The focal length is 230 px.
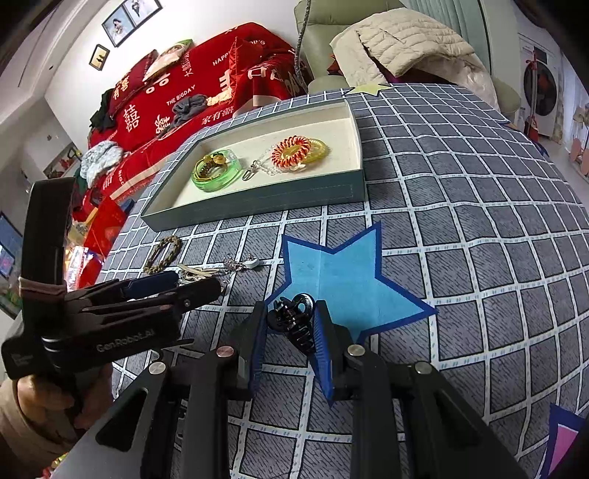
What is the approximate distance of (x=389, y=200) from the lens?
192 millimetres

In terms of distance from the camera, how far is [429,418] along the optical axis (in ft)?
0.126

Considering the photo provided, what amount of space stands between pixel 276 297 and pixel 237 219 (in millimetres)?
110

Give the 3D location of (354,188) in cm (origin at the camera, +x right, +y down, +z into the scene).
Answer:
(5.3, -4.5, 19.0)

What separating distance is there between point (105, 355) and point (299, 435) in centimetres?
11.8

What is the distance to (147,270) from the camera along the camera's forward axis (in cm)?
23.2

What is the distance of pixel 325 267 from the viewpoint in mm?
170

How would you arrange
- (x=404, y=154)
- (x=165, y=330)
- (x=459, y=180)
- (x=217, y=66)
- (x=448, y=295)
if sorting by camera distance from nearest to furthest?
(x=165, y=330), (x=448, y=295), (x=459, y=180), (x=404, y=154), (x=217, y=66)

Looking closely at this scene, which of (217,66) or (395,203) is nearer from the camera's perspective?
(395,203)

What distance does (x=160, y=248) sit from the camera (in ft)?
0.840

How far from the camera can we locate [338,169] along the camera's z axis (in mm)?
240

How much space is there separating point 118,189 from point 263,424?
192.7cm

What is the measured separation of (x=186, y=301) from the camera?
137mm

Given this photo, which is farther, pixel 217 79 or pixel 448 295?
pixel 217 79

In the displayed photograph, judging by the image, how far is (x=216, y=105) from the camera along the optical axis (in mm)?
1176

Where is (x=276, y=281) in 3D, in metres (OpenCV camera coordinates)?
(-0.014, 0.033, 0.176)

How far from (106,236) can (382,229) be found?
687 mm

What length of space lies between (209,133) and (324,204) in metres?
0.452

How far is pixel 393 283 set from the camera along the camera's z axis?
0.145 metres

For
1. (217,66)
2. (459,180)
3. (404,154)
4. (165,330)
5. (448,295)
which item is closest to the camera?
(165,330)

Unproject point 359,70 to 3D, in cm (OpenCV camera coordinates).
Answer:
(21.7, -56.0, 57.1)

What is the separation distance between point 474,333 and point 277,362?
0.134m

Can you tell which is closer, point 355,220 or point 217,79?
point 355,220
